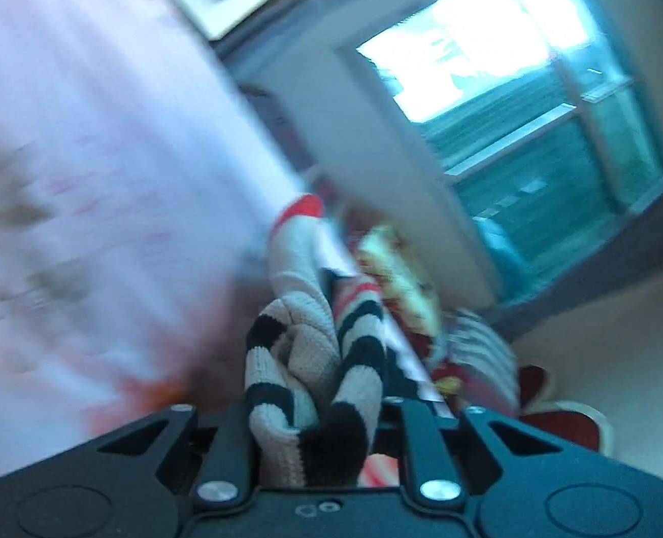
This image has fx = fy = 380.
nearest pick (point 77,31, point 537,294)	point 77,31
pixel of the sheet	60,151
